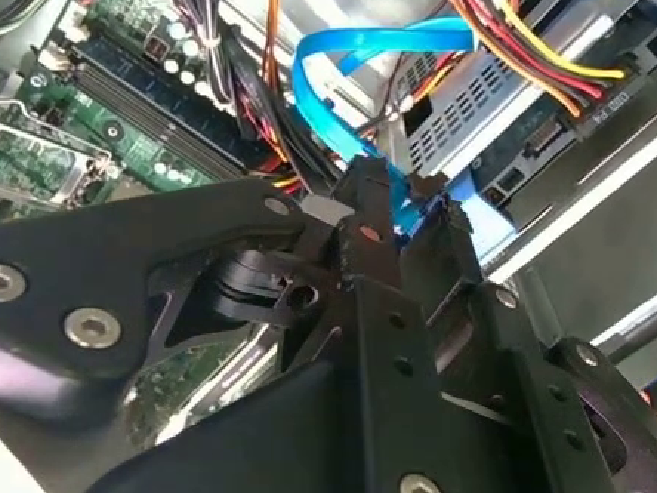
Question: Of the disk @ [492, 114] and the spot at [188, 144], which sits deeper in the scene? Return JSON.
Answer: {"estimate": "spot at [188, 144]"}

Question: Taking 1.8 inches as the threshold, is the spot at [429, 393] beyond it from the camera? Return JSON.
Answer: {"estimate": true}

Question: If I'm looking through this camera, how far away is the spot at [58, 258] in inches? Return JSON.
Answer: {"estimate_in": 3.0}

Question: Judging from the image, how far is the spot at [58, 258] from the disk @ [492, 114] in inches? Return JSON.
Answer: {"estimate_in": 5.6}

